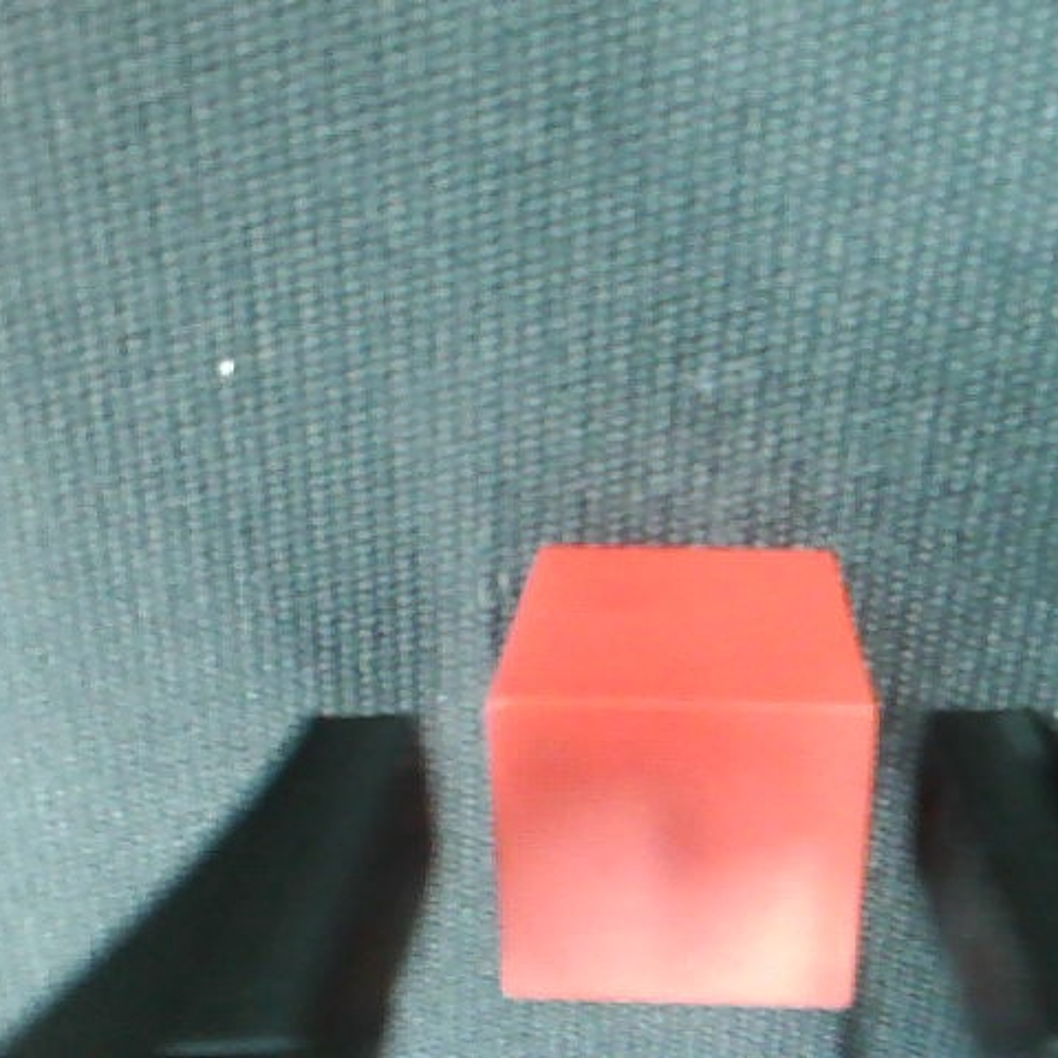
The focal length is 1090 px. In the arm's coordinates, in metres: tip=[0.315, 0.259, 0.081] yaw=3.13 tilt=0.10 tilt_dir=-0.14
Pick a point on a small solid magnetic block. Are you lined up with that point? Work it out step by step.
Small solid magnetic block: pixel (686, 715)
Going straight down, the gripper lands at: (660, 763)
Error right in the image: about 0.004 m
Error up in the image: about 0.022 m
Image right, in the arm's axes = (cos(yaw), sin(yaw)) = (cos(3.13), sin(3.13)) = (-1.000, 0.012)
Image up, in the arm's axes = (-sin(yaw), cos(yaw)) = (-0.012, -1.000)
Move = error right * image right + error up * image up = 0.004 * (-1.000, 0.012) + 0.022 * (-0.012, -1.000) = (-0.004, -0.022) m
New position = tip + move = (0.315, 0.259) + (-0.004, -0.022) = (0.311, 0.237) m
Distance to move = sqrt((-0.004)^2 + (-0.022)^2) = 0.022 m
Lined up (within 0.02 m)? 0.022 >= 0.02, so no
